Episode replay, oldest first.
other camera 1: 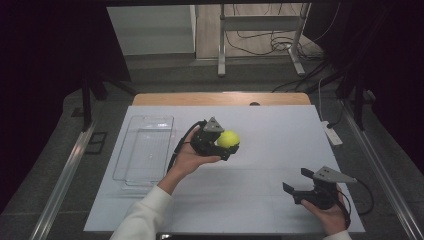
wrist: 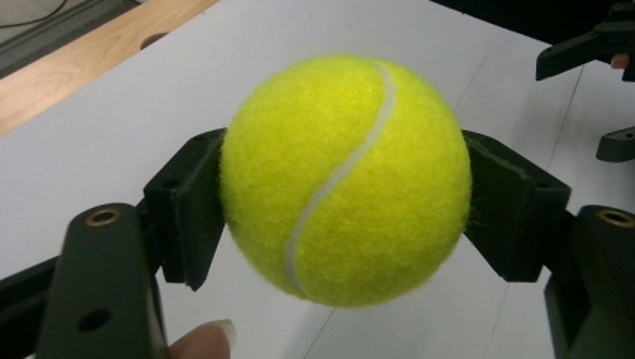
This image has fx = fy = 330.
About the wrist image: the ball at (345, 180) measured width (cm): 6.7
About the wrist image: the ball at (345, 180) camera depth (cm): 7.3
